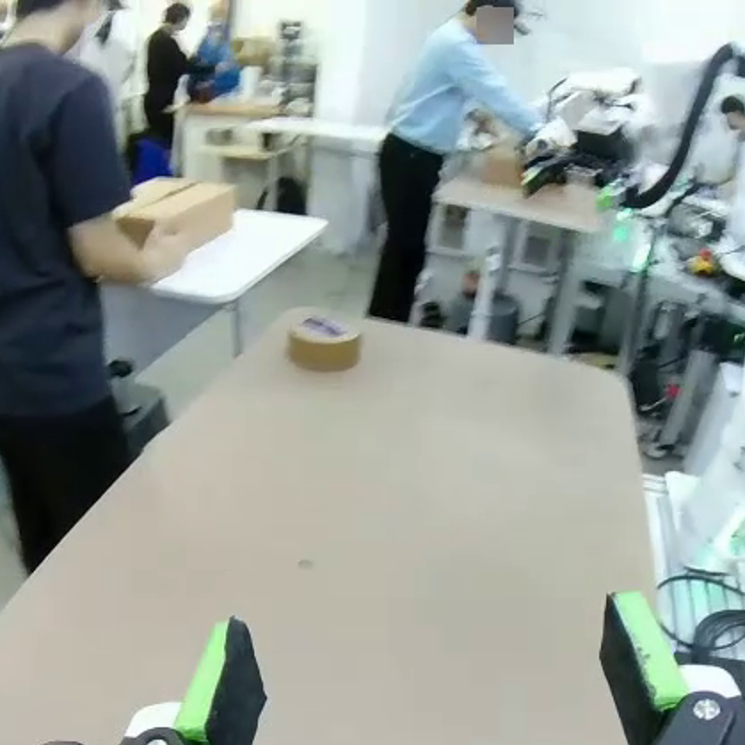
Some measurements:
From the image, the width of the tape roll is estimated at 4.0 in.
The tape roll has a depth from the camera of 35.0 in.
